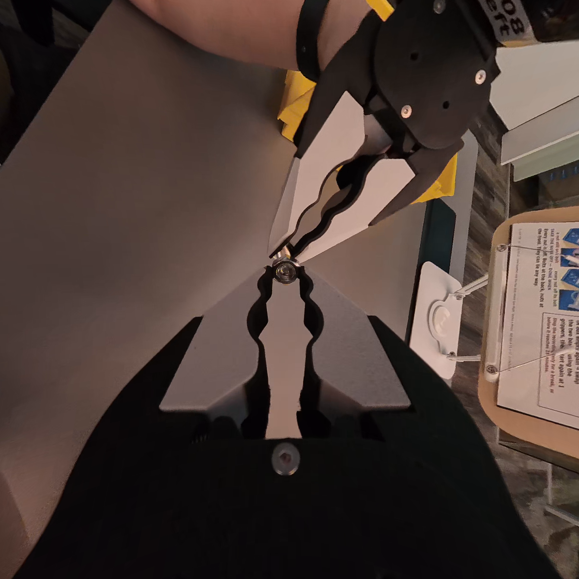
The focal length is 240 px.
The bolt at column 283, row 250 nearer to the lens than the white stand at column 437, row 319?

yep

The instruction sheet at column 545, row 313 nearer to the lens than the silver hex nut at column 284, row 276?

nope

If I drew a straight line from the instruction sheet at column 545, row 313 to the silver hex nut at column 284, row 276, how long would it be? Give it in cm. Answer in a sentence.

The distance of the instruction sheet at column 545, row 313 from the silver hex nut at column 284, row 276 is about 40.7 cm.

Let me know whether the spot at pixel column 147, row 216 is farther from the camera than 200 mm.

yep

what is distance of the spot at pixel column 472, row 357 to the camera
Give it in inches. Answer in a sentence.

The distance from the camera to the spot at pixel column 472, row 357 is 16.9 in.

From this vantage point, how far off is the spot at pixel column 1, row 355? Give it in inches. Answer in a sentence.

Along the camera's viewing axis, the spot at pixel column 1, row 355 is 8.1 in out.

